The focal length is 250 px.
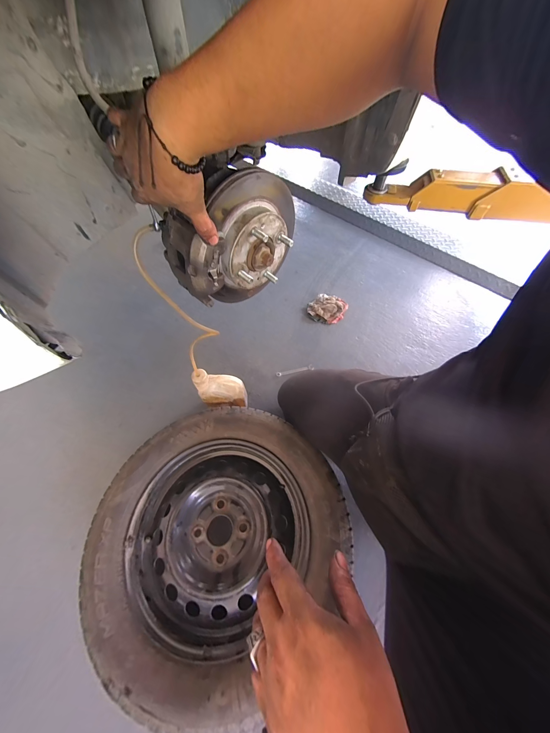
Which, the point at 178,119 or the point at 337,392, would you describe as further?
the point at 337,392

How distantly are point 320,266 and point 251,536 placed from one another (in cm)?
112.0

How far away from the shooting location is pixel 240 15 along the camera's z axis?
0.194 m

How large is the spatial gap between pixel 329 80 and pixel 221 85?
0.295 ft

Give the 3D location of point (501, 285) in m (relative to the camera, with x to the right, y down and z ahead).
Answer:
(0.975, -0.349, 1.081)

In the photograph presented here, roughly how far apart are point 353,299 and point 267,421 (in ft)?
2.358

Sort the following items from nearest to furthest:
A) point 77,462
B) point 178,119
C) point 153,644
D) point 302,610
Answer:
1. point 302,610
2. point 178,119
3. point 153,644
4. point 77,462

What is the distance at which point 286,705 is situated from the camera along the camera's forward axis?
161 mm

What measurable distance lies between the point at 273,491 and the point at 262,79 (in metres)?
0.655

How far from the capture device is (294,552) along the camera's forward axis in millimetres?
544

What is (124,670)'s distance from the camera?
1.405 ft

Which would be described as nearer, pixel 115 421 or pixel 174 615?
pixel 174 615

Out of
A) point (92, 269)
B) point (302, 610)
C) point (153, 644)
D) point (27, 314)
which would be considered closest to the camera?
point (302, 610)

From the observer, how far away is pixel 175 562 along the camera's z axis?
20.10 inches

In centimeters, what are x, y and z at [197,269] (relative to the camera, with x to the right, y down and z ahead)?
(-11.6, -14.6, 37.5)

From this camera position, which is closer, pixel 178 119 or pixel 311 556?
pixel 178 119

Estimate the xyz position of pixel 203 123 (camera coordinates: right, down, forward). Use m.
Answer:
(-0.063, -0.217, 0.224)

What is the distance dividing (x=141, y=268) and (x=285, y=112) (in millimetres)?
301

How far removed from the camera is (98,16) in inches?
13.60

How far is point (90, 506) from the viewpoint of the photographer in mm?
702

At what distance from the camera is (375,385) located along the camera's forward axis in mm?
523

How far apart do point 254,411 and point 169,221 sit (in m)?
0.463

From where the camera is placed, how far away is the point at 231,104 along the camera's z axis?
0.215m
